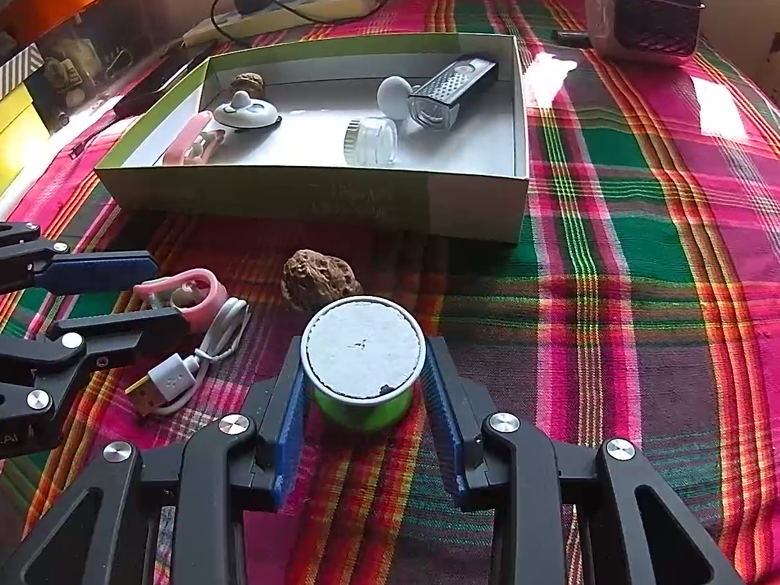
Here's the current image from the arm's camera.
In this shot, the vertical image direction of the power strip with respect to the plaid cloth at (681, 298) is up.
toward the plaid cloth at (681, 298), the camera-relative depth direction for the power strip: closer
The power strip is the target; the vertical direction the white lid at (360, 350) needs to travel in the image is up.
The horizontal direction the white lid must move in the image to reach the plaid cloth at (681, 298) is right.
